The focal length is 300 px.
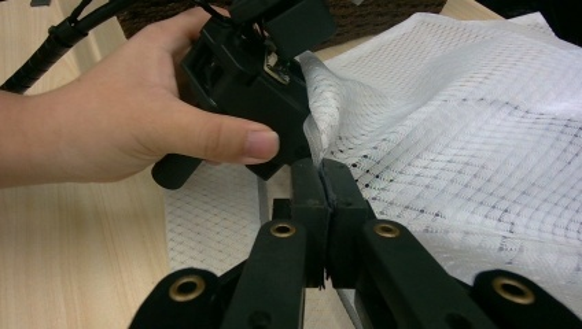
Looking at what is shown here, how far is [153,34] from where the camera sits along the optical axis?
5.95 inches

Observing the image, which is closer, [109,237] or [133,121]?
[133,121]

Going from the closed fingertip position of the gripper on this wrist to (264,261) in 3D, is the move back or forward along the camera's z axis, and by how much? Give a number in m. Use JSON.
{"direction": "back", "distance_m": 0.051}

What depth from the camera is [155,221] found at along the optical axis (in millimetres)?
224

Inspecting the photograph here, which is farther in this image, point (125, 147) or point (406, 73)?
point (406, 73)

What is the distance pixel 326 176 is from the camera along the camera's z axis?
95 millimetres

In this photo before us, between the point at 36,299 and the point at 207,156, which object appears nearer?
the point at 207,156

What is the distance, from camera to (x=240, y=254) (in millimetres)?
211

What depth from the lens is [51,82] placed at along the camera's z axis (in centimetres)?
30.7

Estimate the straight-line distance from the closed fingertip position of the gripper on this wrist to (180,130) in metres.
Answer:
0.07

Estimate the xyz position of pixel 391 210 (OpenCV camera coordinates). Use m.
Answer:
(0.066, 0.030, 0.194)

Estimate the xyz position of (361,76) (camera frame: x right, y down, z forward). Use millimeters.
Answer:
(72, -90, 303)

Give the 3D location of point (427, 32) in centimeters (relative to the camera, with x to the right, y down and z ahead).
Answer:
(14.9, -14.4, 32.3)

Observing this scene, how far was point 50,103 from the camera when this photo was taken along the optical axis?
0.470 ft

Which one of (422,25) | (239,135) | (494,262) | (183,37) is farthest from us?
(422,25)

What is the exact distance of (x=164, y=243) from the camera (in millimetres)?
214

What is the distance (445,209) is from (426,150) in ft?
0.13

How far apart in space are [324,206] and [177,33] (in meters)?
0.13

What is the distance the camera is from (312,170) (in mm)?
97

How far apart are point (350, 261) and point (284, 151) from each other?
0.277 ft

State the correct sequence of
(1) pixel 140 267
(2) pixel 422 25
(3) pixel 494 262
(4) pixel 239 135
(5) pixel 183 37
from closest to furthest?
(4) pixel 239 135, (5) pixel 183 37, (3) pixel 494 262, (1) pixel 140 267, (2) pixel 422 25

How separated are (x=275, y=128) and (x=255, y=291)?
0.331 ft

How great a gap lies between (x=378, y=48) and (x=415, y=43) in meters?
0.04

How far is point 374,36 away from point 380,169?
0.24 meters

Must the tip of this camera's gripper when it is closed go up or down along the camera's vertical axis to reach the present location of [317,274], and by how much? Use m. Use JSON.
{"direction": "down", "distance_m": 0.023}

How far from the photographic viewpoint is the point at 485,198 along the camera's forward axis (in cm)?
19.1

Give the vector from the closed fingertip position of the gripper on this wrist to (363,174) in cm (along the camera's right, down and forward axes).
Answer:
(3.8, 0.0, 8.1)
